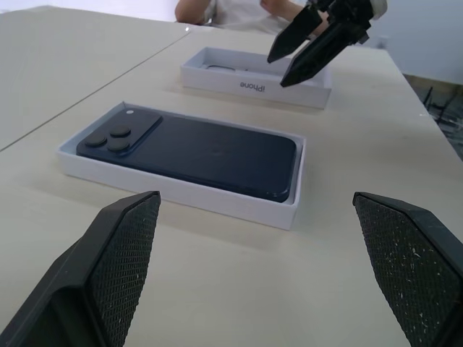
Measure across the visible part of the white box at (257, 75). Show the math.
Actual size ≈ 18.2 cm
Endpoints: (183, 63), (331, 87)
Apparent size = sqrt((331 - 183)^2 + (87 - 63)^2) = 150 px
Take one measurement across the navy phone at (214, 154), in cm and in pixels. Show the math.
Actual size ≈ 15.5 cm
Endpoints: (96, 129), (292, 172)
Apparent size = sqrt((292 - 96)^2 + (172 - 129)^2) = 201 px
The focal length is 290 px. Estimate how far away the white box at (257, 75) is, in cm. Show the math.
Depth = focal length * actual size / apparent size = 290 * 18.2 / 150 = 35.2 cm
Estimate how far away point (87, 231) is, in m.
0.068
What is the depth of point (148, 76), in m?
0.397
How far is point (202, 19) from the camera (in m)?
0.940
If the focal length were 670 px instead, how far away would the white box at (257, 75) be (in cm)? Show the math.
Depth = focal length * actual size / apparent size = 670 * 18.2 / 150 = 81.3 cm
